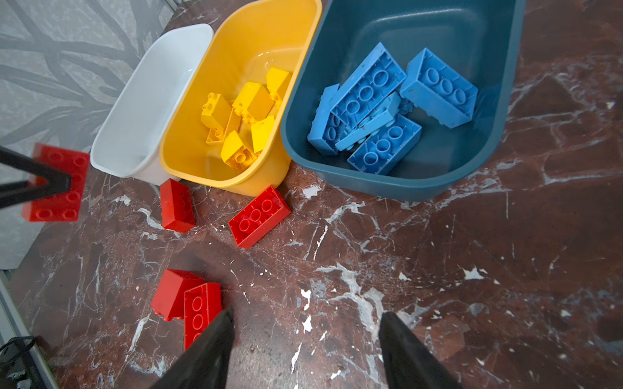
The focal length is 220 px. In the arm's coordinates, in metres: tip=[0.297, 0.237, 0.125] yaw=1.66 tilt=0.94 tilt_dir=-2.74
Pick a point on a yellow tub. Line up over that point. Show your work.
Yellow tub: at (262, 38)
Going straight down, the gripper lands at: (352, 309)
Error right in the picture ≈ -0.095 m
Error up in the picture ≈ 0.346 m
Picture right, in the arm's axes = (cos(yaw), sin(yaw)) = (cos(1.66), sin(1.66)) = (-0.089, 0.996)
Picture up, in the arm's axes = (-sin(yaw), cos(yaw)) = (-0.996, -0.089)
Move = error right × picture right + error up × picture up = -0.095 × (-0.089, 0.996) + 0.346 × (-0.996, -0.089) = (-0.336, -0.125) m
Goal = tip + move = (0.297, 0.237) + (-0.336, -0.125) = (-0.039, 0.112) m
Distance to move = √((-0.336)² + (-0.125)²) = 0.358 m
Lined up already (within 0.02 m)? 0.358 ≥ 0.02, so no
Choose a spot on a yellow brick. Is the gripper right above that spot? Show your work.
Yellow brick: at (217, 108)
Going straight down, the gripper lands at: (352, 309)
Error right in the picture ≈ -0.141 m
Error up in the picture ≈ 0.217 m
Picture right, in the arm's axes = (cos(yaw), sin(yaw)) = (cos(1.66), sin(1.66)) = (-0.089, 0.996)
Picture up, in the arm's axes = (-sin(yaw), cos(yaw)) = (-0.996, -0.089)
Move = error right × picture right + error up × picture up = -0.141 × (-0.089, 0.996) + 0.217 × (-0.996, -0.089) = (-0.204, -0.160) m
Goal = tip + move = (0.297, 0.237) + (-0.204, -0.160) = (0.093, 0.077) m
Distance to move = √((-0.204)² + (-0.160)²) = 0.259 m
Lined up (within 0.02 m)? 0.259 ≥ 0.02, so no
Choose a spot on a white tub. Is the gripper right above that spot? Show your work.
White tub: at (124, 150)
Going straight down, the gripper lands at: (352, 309)
Error right in the picture ≈ -0.355 m
Error up in the picture ≈ 0.223 m
Picture right, in the arm's axes = (cos(yaw), sin(yaw)) = (cos(1.66), sin(1.66)) = (-0.089, 0.996)
Picture up, in the arm's axes = (-sin(yaw), cos(yaw)) = (-0.996, -0.089)
Move = error right × picture right + error up × picture up = -0.355 × (-0.089, 0.996) + 0.223 × (-0.996, -0.089) = (-0.191, -0.373) m
Goal = tip + move = (0.297, 0.237) + (-0.191, -0.373) = (0.106, -0.136) m
Distance to move = √((-0.191)² + (-0.373)²) = 0.419 m
Lined up (within 0.02 m)? 0.419 ≥ 0.02, so no
